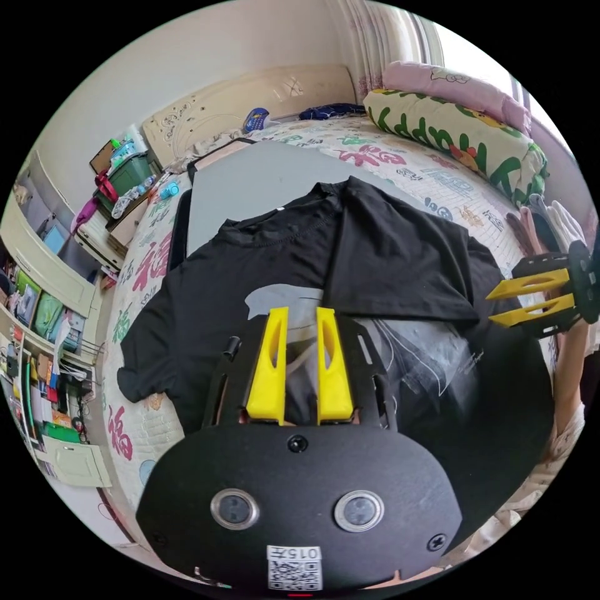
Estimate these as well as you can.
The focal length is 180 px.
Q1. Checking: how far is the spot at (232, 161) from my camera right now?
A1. roughly 77.7 cm

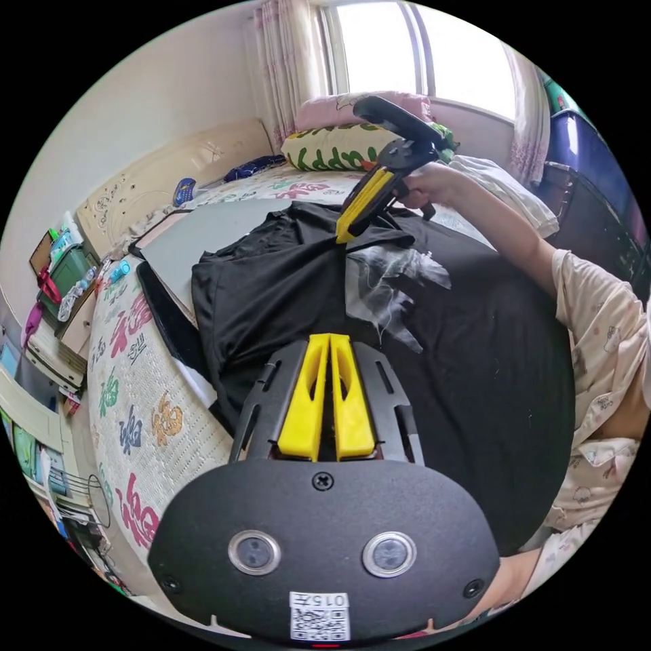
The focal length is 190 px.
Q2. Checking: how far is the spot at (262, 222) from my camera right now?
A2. roughly 55.3 cm

